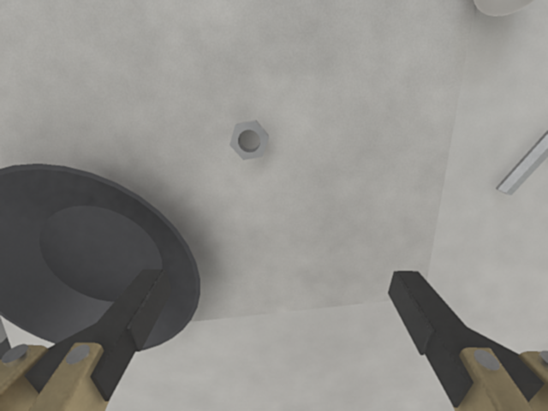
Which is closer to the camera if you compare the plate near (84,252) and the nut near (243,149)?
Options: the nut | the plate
the nut

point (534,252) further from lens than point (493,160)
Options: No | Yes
Yes

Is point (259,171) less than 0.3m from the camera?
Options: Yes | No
Yes

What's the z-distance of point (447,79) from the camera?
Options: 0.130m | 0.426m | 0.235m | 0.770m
0.130m

